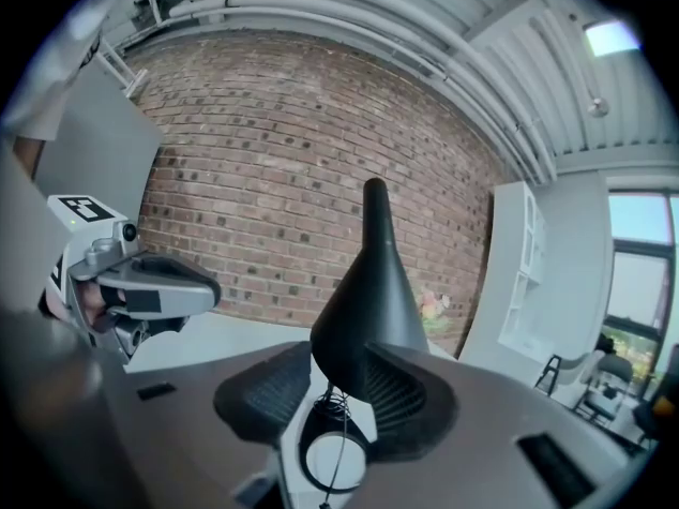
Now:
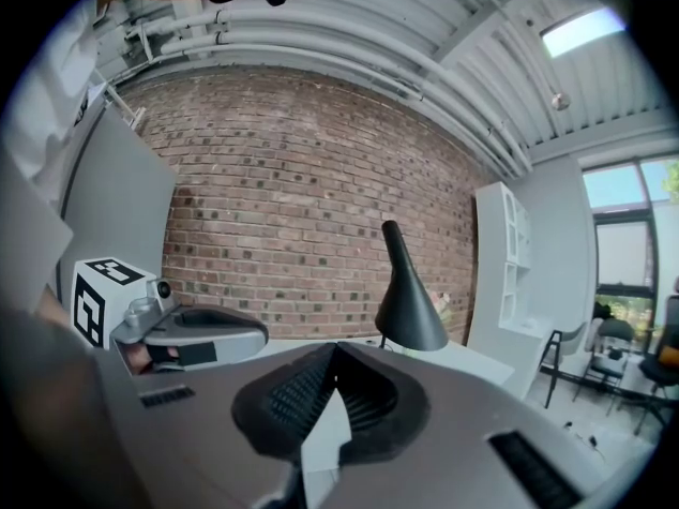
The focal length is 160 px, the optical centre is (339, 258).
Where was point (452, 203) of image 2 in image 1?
[467, 195]
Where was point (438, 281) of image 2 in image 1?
[439, 280]
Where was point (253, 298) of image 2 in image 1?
[222, 270]
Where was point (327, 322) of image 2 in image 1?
[302, 307]
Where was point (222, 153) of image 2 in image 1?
[212, 113]
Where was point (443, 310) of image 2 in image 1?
[441, 314]
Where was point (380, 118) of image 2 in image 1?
[396, 91]
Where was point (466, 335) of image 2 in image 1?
[461, 345]
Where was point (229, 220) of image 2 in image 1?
[208, 182]
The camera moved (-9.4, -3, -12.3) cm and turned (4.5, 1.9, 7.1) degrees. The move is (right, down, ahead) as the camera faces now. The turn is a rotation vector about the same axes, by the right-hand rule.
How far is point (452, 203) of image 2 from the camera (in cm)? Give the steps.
In image 1: (467, 195)
Lens distortion: too large to triangulate
Depth by eye ~ 113.6 cm
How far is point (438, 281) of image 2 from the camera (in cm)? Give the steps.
In image 1: (439, 280)
Lens distortion: too large to triangulate
Depth by eye ~ 106.4 cm
